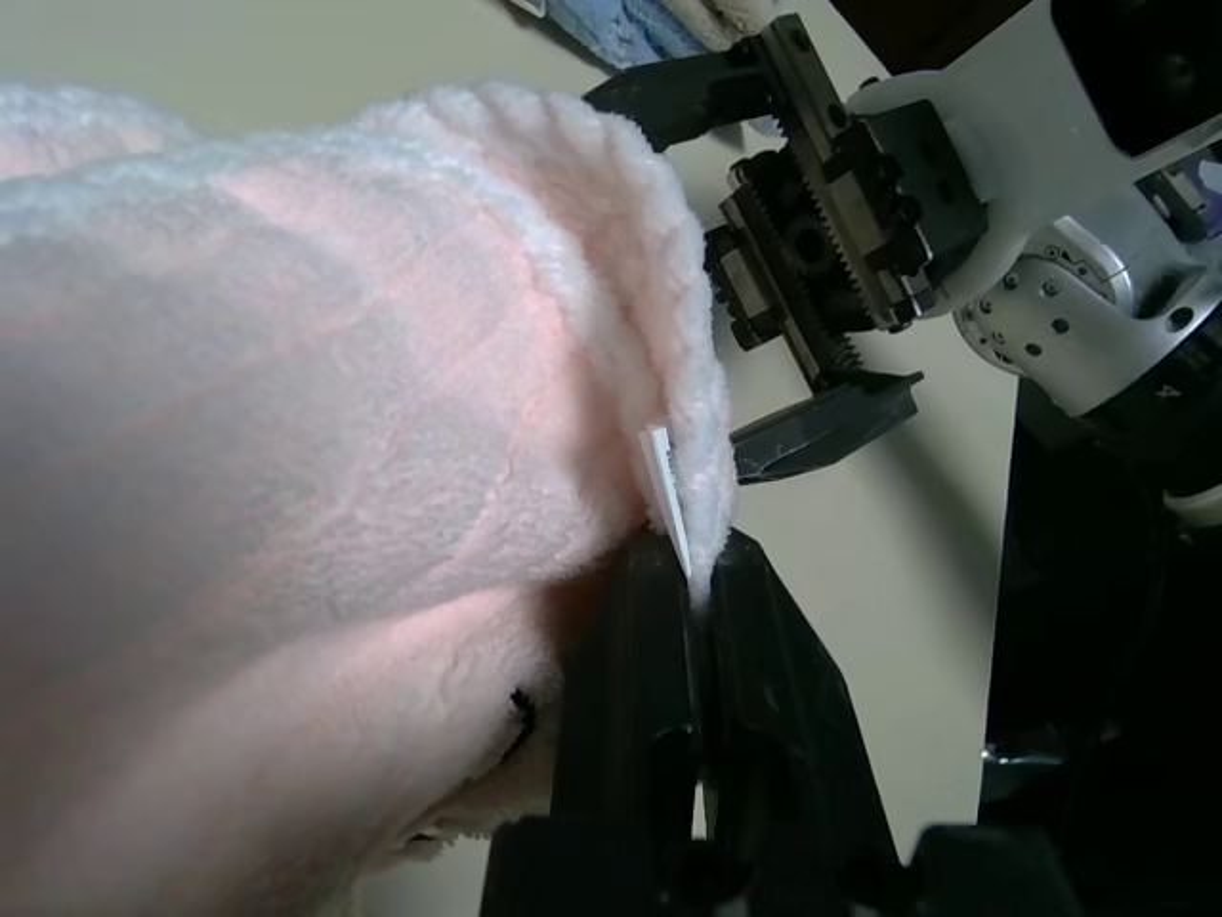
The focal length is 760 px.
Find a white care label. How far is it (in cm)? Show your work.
Location: (655, 440)
Edges: (652, 426), (684, 572)
Span in pixels = √((684 - 652)² + (572 - 426)²) = 149 px
True span ≈ 1.9 cm
Distance from the camera = focal length · true span / span in pixels = 760 · 1.9 / 149 = 9.7 cm
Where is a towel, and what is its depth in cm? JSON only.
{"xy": [333, 377], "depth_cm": 9.6}
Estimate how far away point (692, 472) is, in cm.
10.0
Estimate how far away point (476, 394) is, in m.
0.105
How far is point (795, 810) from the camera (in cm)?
6.7
